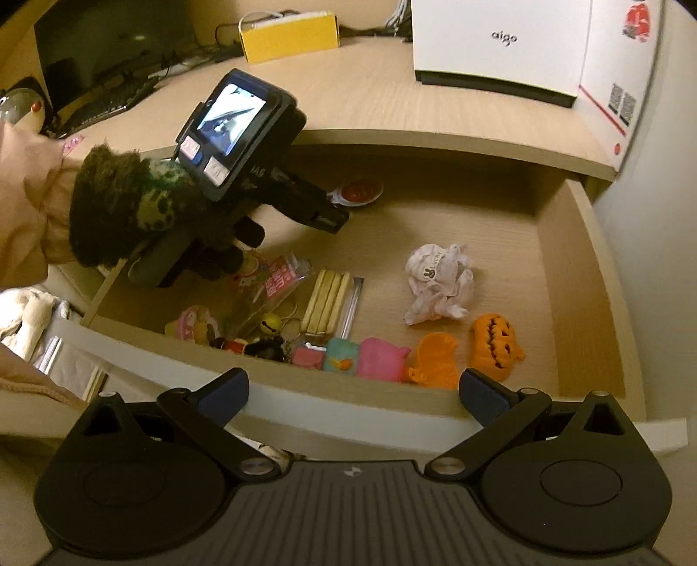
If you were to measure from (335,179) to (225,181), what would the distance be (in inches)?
9.46

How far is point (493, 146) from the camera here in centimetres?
24.7

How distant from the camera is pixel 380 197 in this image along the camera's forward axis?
0.383 meters

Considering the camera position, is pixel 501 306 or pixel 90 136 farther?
pixel 90 136

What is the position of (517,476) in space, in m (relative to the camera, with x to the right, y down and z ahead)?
(0.032, 0.034, 0.050)

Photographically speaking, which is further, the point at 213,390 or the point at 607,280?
the point at 607,280

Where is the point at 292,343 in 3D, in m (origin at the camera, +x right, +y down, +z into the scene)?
(-0.048, 0.037, 0.274)

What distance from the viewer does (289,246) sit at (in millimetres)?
348

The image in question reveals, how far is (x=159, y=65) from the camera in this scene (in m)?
0.643

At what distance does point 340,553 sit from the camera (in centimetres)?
3.8

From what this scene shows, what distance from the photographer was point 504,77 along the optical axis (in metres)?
0.296

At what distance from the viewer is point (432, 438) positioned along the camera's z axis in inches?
4.69

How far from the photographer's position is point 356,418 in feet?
0.420

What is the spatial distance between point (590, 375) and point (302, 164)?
0.421m

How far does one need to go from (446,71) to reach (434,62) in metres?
0.018

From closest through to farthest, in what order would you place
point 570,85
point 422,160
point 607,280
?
point 607,280
point 570,85
point 422,160

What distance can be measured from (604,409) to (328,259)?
28.8cm
